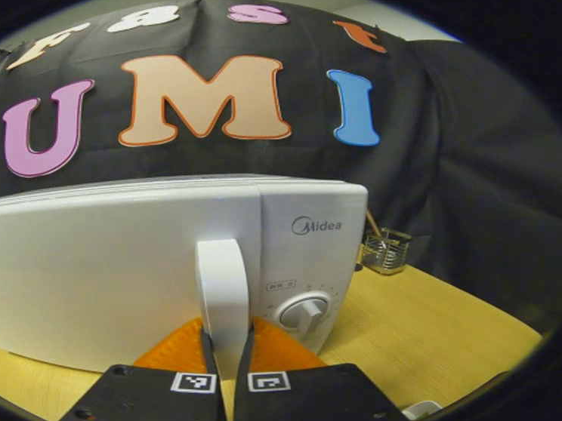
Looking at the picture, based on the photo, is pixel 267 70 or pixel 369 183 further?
pixel 369 183

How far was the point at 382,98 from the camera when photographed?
0.60m

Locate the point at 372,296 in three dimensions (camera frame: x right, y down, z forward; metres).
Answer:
(0.164, 0.160, 0.372)

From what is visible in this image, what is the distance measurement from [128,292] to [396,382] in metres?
0.28

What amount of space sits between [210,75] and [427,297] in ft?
2.15

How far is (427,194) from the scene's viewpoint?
2.333 feet

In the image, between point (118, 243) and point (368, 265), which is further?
point (368, 265)

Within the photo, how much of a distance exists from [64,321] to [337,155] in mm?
621

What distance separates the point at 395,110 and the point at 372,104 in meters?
0.09

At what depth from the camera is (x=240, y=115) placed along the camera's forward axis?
18.77 inches

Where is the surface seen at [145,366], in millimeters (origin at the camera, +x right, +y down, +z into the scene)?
(-51, 71, 66)

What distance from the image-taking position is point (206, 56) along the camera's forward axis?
417 millimetres

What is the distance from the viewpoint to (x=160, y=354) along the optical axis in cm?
7.7

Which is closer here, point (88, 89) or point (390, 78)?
point (88, 89)

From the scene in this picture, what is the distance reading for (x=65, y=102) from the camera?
316mm

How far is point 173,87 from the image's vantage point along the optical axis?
409 mm

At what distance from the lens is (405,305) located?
0.34 meters

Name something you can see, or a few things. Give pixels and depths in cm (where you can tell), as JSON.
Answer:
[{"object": "stick", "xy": [374, 224]}, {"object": "white microwave oven", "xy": [87, 271], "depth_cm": 10.1}, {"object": "table", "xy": [427, 324]}, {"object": "round dial", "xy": [304, 312]}]
